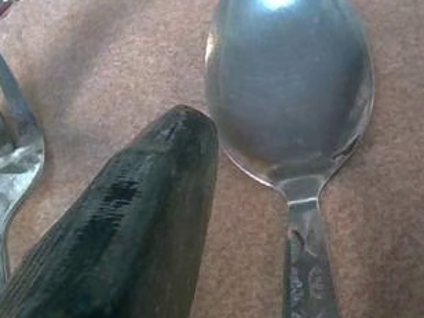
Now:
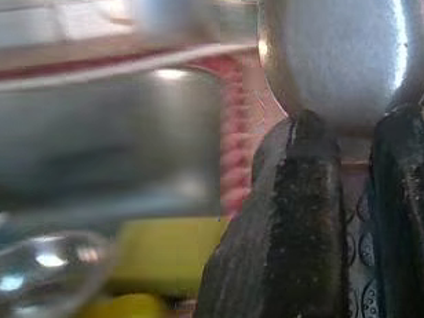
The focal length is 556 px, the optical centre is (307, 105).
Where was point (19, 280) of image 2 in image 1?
out of view
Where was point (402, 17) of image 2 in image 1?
out of view
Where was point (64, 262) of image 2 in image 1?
out of view
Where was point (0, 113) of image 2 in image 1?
out of view
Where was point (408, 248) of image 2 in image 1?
on the gripper
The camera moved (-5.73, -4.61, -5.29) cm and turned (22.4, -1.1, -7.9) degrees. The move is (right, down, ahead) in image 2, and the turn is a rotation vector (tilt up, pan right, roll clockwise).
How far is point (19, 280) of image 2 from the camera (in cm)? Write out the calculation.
Match in image 1: out of view, so can't triangulate
Estimated depth: about 37.5 cm
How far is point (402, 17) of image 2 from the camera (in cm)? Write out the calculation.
Match in image 1: out of view, so can't triangulate
Estimated depth: about 10.7 cm
